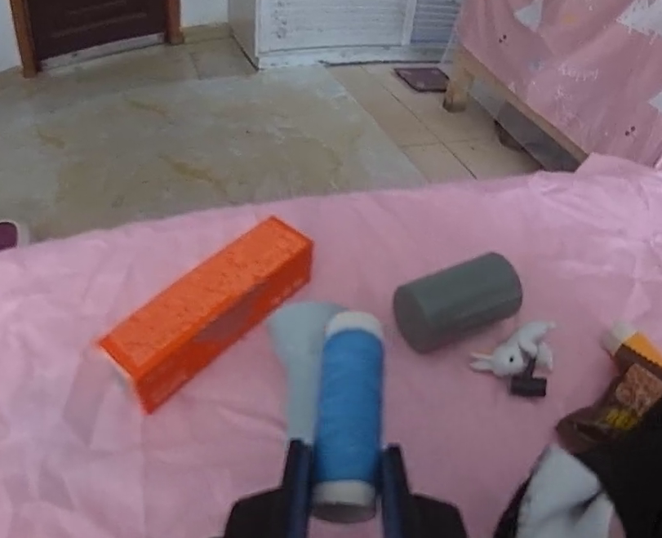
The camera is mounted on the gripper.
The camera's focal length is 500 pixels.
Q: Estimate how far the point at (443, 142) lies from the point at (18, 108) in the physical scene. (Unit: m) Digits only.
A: 1.93
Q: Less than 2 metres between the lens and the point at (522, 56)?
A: Yep
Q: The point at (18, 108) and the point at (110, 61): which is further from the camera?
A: point at (110, 61)
